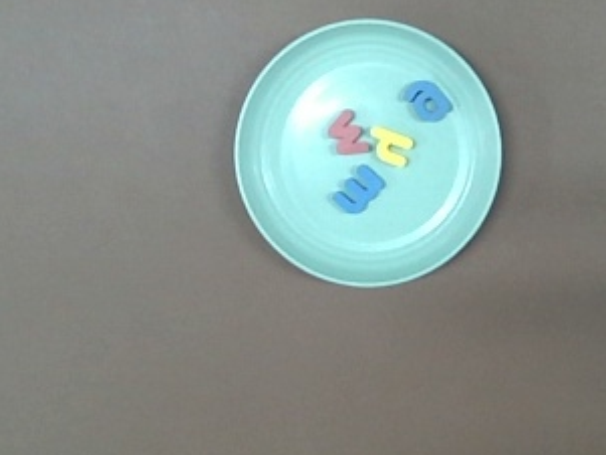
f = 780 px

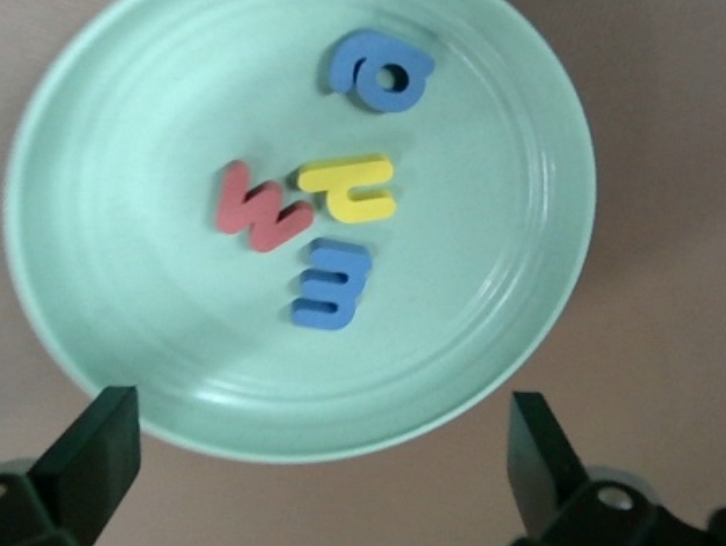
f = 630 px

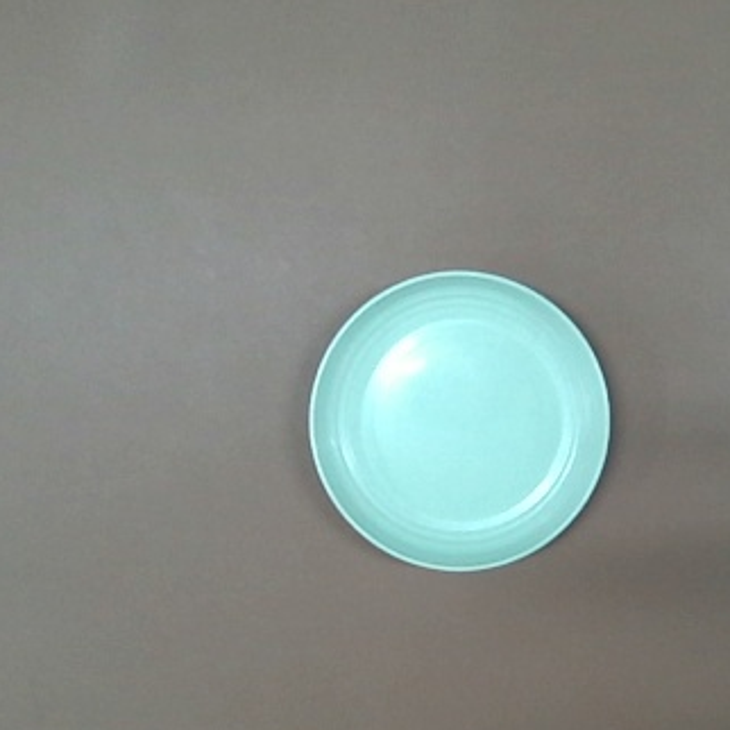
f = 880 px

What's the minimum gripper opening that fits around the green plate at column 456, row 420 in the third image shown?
~201 millimetres
